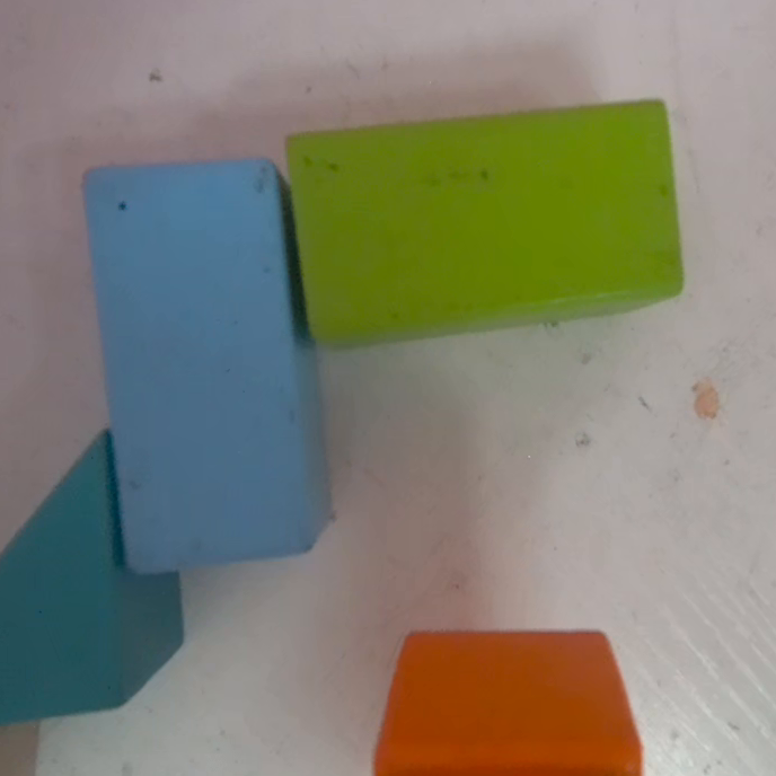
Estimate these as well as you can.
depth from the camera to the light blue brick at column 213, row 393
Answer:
Depth: 11.4 cm.
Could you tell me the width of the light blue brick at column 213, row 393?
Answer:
3.0 cm or so.
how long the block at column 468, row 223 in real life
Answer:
That's around 5.8 cm.
